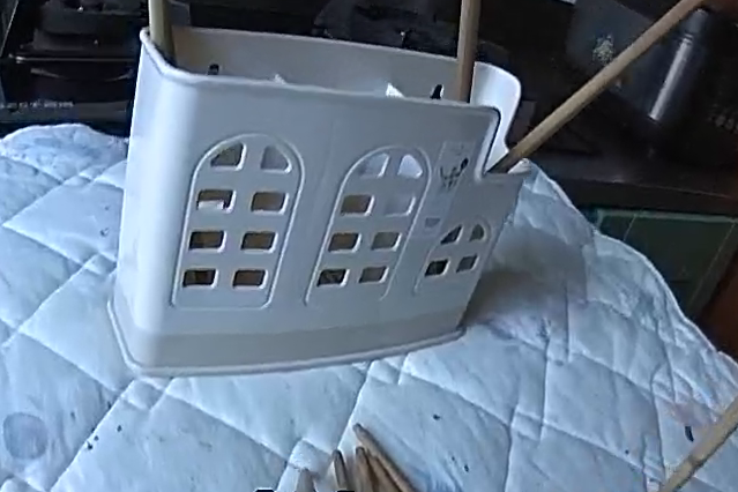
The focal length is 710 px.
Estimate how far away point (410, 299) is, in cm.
35.9
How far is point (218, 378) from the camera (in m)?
0.330
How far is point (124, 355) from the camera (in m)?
0.326
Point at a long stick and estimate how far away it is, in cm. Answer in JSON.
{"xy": [604, 77], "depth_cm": 27.4}
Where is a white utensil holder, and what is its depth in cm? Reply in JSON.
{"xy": [310, 208], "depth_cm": 29.1}
